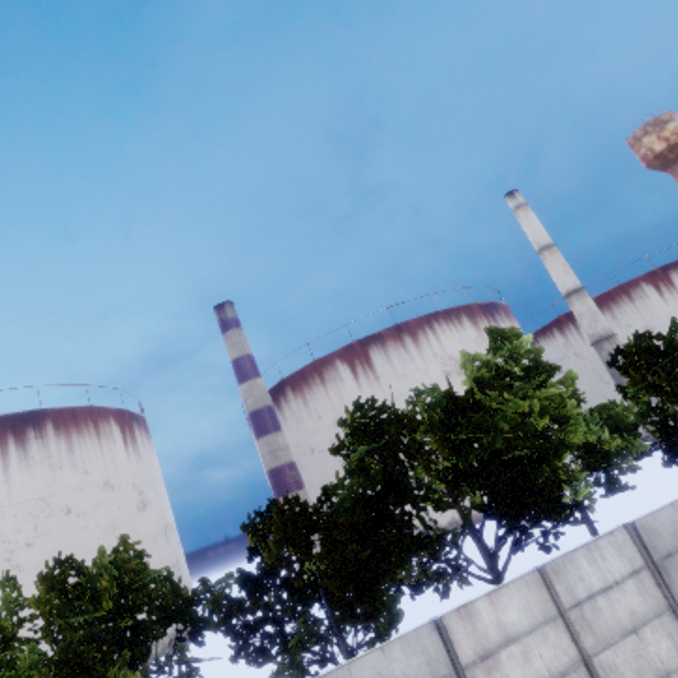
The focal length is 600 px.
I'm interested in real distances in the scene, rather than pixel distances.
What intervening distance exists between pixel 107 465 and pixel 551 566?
232 feet

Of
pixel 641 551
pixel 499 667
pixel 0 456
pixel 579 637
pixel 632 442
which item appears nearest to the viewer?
pixel 499 667

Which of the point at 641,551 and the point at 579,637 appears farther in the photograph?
the point at 641,551

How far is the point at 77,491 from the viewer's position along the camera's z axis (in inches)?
2753

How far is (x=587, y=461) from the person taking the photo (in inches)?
930

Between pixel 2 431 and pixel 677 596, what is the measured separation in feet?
229

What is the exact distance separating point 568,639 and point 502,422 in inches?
182

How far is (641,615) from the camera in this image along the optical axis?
1494 cm

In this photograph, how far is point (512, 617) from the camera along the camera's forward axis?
13.5 metres

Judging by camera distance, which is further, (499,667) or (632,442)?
(632,442)

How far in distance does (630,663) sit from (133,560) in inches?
475

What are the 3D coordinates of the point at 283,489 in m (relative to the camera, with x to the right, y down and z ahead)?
(-7.47, 18.42, 75.22)

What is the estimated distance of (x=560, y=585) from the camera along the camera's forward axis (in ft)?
47.2

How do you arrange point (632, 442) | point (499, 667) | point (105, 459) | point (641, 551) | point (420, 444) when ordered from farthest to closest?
point (105, 459) > point (632, 442) > point (420, 444) > point (641, 551) > point (499, 667)

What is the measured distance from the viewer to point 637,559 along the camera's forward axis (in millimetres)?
15573

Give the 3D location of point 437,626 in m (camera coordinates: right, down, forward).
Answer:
(1.76, 5.59, 12.75)

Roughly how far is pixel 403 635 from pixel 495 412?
241 inches

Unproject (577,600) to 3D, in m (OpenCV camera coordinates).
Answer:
(4.91, 5.55, 14.39)

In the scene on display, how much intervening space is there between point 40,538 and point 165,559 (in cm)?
1870

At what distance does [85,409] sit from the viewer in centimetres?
7590

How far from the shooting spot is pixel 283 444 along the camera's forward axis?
77.4 m

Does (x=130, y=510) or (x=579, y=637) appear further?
(x=130, y=510)

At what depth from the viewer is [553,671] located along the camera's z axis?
13434 mm
